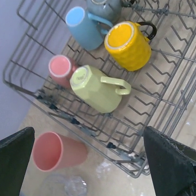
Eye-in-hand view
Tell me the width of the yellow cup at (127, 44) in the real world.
approximately 11.2 centimetres
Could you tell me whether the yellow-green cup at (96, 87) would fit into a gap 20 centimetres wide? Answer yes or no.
yes
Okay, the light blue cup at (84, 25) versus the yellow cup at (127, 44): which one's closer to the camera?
the yellow cup
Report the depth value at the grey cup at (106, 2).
approximately 46.9 centimetres
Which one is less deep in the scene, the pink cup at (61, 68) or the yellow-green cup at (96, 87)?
the yellow-green cup
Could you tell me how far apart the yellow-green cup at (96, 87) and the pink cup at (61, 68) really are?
approximately 12.6 centimetres
